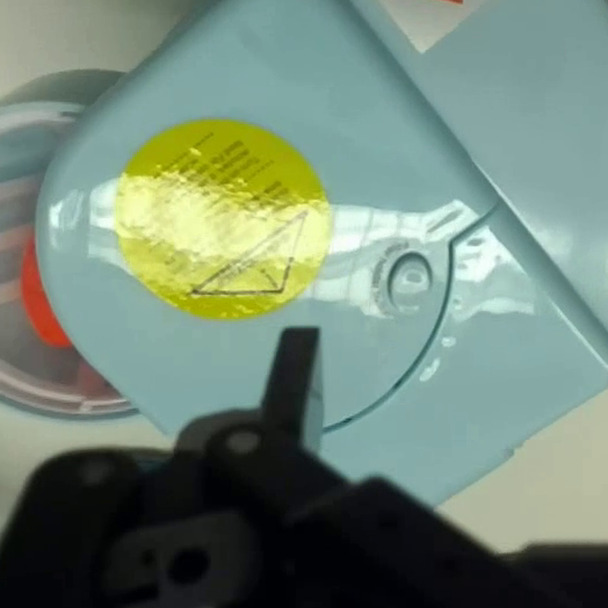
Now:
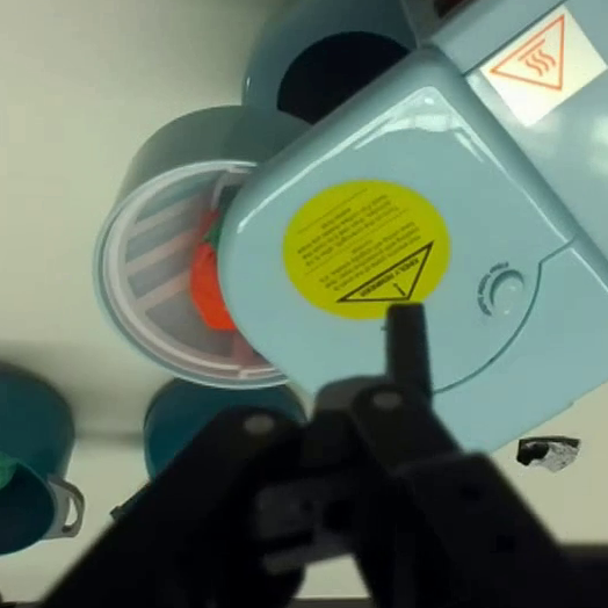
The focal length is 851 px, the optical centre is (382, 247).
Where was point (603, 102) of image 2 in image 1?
[518, 22]
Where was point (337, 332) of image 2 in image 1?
[190, 339]
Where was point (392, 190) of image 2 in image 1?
[250, 135]
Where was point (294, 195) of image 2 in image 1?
[124, 139]
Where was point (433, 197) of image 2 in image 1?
[304, 146]
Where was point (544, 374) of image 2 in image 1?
[470, 408]
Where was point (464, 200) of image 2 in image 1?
[345, 151]
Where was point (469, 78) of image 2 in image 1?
out of view
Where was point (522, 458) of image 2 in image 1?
hidden
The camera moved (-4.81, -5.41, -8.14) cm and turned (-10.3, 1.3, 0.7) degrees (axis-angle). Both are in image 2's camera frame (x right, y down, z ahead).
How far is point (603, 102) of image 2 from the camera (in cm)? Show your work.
Same point in image 1: (518, 22)
Lens distortion: small
Without the rotation = (518, 22) rotated by (10.3, -1.3, -0.7) degrees = (503, -152)
Parallax in y = -152 - 102 = -254 px
Pixels from centre = -152 - 247 = -399 px
Depth = (focal length * move down - pixels from centre * move ahead) / parallax = (851 * (-5.41) - (-399) * (-8.14)) / (-254) = (-4603.91 - 3247.86) / (-254) = -7851.77 / (-254) = 30.9 cm
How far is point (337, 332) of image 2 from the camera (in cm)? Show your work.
Same point in image 1: (190, 339)
Lens distortion: small
Without the rotation = (190, 339) rotated by (10.3, -1.3, -0.7) degrees = (170, 188)
Parallax in x = 170 - 337 = -167 px
Pixels from centre = 170 - 382 = -212 px
Depth = (focal length * move right - pixels from centre * move ahead) / parallax = (851 * (-4.81) - (-212) * (-8.14)) / (-167) = (-4093.31 - 1725.68) / (-167) = -5818.99 / (-167) = 34.8 cm
